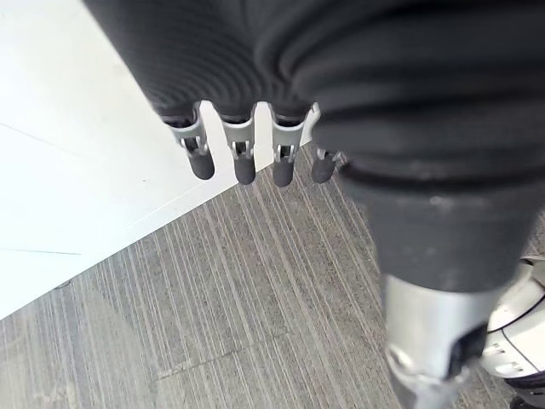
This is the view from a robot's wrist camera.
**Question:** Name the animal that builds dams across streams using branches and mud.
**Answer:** The beaver

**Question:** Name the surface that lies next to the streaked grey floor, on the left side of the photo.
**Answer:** A white flat surface

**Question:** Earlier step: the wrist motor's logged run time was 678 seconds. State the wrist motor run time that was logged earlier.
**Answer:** 678 seconds

**Question:** How far is point column 284, row 375 from me, looking through this camera in cm?
**Answer:** 55.4

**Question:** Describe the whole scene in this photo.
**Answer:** A black robot hand with ribbed, sleeve-like covering and metal-jointed fingers with dark tips reaches in from the top. Below it are a bright white flat surface on the left and a grey, streaked floor. Part of a white object with dark lines shows at the right edge.

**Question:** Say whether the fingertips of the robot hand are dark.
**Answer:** Yes, they are dark.

**Question:** Can you tell if the grey floor at column 255, row 299 is more than 50cm away from the camera? Answer yes or no.
**Answer:** Yes.

